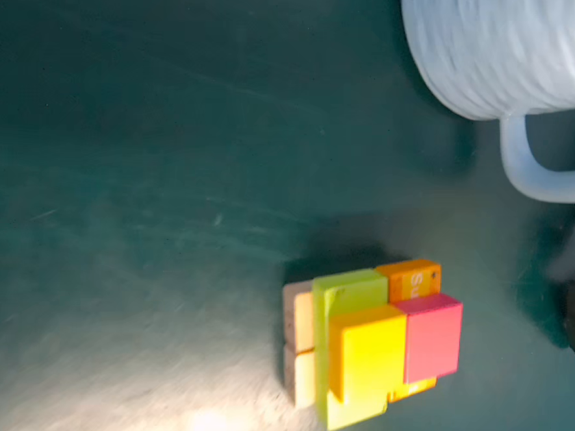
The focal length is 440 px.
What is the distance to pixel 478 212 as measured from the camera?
23.0 cm

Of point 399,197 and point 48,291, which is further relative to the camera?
point 399,197

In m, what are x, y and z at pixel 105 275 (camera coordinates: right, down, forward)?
(-0.063, 0.021, 0.170)

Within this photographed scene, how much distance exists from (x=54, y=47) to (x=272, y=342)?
0.13 m

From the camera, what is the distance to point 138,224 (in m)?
0.17

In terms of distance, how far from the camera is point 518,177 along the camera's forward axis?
0.650ft

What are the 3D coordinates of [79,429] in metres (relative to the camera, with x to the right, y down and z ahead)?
(-0.075, 0.075, 0.175)

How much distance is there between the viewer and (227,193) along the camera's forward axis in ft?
0.59

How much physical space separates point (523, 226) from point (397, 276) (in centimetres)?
11.3

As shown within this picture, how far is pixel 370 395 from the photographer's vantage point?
17.0 centimetres

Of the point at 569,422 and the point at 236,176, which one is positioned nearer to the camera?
the point at 236,176

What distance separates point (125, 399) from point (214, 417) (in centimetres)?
3.7

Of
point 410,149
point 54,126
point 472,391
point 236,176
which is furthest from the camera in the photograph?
point 472,391

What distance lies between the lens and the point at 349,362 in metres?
0.17

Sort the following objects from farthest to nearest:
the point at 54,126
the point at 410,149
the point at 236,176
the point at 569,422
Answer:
1. the point at 569,422
2. the point at 410,149
3. the point at 236,176
4. the point at 54,126

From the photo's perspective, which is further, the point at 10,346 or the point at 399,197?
the point at 399,197

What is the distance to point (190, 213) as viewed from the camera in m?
0.18

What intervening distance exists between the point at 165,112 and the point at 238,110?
0.03 metres

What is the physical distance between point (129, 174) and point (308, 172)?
0.223 feet

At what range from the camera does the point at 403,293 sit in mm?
187

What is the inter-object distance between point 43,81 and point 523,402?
1.012ft

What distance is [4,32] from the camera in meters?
0.15

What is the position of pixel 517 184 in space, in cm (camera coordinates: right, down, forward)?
(11.3, -1.4, 19.9)
